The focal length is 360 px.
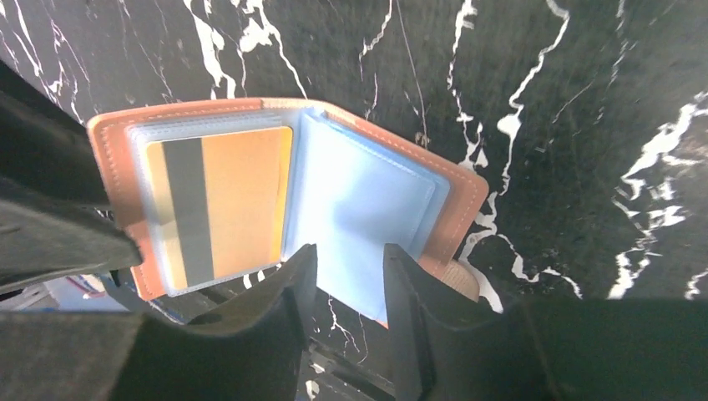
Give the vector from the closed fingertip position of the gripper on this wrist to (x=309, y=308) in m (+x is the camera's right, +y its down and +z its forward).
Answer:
(-0.015, 0.019, -0.018)

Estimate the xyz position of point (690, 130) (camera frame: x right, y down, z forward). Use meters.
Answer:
(0.090, -0.020, 0.096)

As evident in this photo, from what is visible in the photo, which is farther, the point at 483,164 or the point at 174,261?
the point at 174,261

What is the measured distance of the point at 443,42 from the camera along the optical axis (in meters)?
0.12

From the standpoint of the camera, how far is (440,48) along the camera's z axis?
0.12 meters

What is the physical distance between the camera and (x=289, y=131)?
147 mm

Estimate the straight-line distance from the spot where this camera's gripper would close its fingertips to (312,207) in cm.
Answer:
3.0

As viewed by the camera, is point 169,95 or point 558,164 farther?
point 169,95

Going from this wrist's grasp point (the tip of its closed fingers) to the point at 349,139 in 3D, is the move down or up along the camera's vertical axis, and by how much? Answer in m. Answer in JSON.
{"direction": "up", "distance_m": 0.044}

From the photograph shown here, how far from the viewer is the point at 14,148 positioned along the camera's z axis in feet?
0.43

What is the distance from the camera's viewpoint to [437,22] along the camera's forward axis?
11.6 cm

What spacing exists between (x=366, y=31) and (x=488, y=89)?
4.8 centimetres

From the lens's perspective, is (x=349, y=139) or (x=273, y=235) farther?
(x=273, y=235)

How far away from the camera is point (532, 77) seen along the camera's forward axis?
0.11 m

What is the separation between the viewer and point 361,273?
169 millimetres

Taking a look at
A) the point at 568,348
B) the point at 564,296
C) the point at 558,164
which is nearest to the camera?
the point at 568,348

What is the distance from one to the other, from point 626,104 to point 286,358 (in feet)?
0.38

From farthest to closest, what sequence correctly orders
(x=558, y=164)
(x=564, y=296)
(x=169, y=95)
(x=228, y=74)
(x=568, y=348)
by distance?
1. (x=169, y=95)
2. (x=228, y=74)
3. (x=564, y=296)
4. (x=558, y=164)
5. (x=568, y=348)

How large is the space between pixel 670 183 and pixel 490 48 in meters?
0.07

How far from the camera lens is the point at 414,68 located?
12.7cm

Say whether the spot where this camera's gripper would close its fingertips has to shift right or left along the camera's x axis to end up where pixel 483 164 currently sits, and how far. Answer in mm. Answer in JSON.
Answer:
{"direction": "right", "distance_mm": 48}

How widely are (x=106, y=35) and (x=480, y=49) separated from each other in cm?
21.7

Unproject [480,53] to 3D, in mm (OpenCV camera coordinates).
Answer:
(40, -48, 114)

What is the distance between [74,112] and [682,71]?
1.177 feet

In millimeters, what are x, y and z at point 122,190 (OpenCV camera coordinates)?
(-82, -5, 127)

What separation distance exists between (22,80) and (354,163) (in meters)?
0.13

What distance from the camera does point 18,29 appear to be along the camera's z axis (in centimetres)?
26.4
